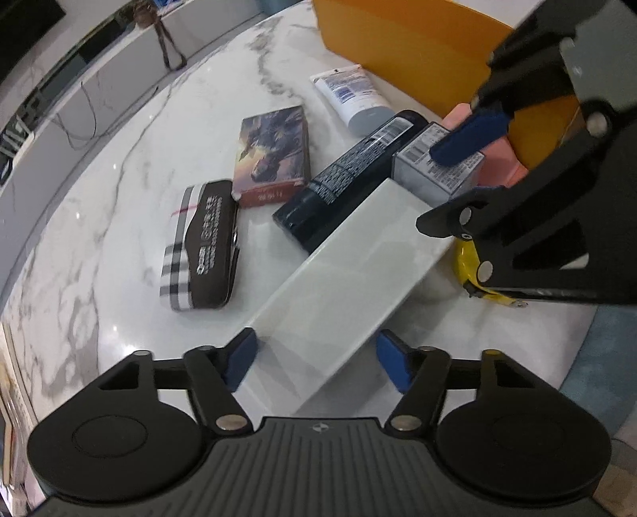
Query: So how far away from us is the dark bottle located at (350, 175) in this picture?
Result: 18.7 cm
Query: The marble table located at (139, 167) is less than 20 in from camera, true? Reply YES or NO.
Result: YES
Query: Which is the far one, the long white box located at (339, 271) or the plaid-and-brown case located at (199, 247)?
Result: the plaid-and-brown case
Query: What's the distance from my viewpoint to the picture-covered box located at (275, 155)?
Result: 21.5 cm
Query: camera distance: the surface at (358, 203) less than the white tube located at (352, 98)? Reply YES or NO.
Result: YES
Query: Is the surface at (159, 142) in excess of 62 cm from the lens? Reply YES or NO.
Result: NO
